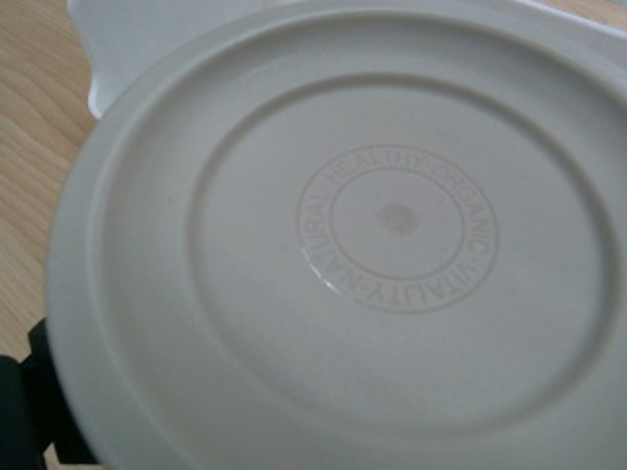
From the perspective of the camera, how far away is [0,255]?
0.219 m

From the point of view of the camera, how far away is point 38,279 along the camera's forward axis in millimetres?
210

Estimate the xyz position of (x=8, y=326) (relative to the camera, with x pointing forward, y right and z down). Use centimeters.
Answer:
(19.7, -13.9, 4.2)

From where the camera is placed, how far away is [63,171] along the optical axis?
251 mm

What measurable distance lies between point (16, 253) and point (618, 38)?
0.293 metres

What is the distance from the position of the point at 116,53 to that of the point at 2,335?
144mm

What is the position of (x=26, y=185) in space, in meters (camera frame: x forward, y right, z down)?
(0.245, -0.164, -0.029)

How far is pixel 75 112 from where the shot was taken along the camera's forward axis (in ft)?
0.920

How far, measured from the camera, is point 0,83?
30.0 centimetres

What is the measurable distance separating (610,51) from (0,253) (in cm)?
29.9

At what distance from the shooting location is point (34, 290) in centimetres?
20.7

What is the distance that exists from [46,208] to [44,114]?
0.083m

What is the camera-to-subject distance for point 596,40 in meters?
0.173

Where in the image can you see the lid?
(398, 245)

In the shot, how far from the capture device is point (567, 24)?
0.178 m
